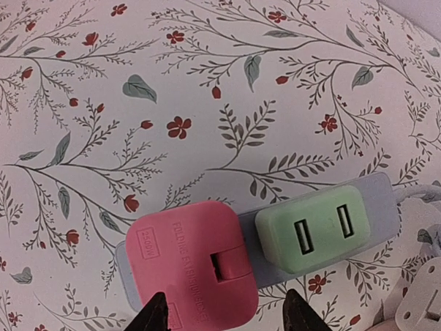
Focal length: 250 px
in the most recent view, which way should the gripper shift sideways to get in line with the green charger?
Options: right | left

right

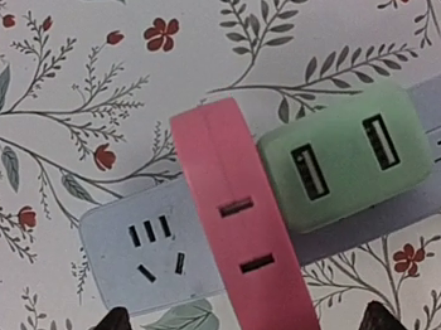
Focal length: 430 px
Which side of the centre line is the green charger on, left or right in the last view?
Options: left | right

right

